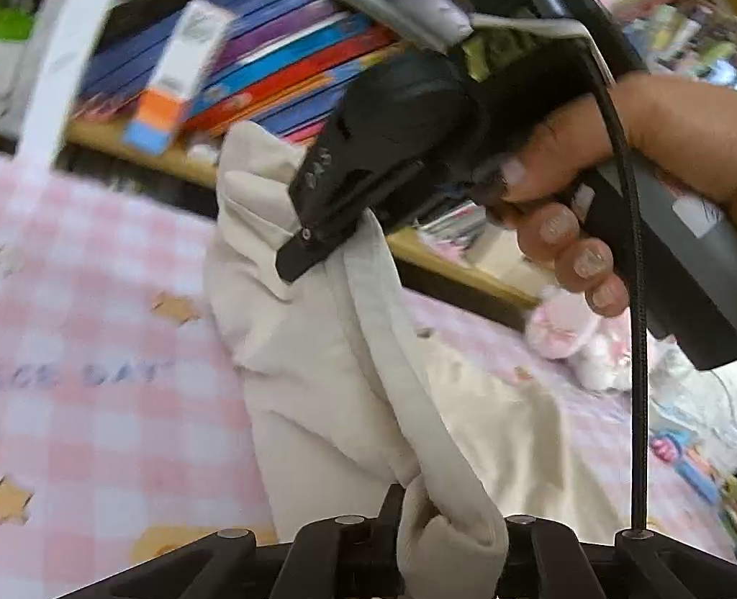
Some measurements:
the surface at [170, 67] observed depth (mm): 435
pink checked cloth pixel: [44, 331]
